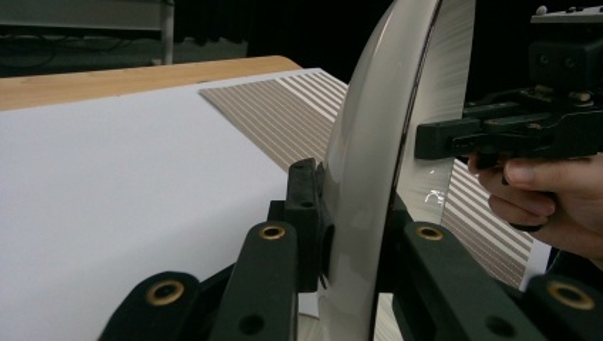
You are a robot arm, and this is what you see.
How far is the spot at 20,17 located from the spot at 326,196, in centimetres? They're about 171.8cm apart.
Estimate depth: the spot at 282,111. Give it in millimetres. 462mm.
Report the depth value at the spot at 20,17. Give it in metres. 1.226m or so.
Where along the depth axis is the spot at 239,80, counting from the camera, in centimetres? Approximately 49.7cm.
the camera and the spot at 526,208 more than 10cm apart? Yes.
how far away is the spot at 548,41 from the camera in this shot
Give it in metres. Close to 0.199m.
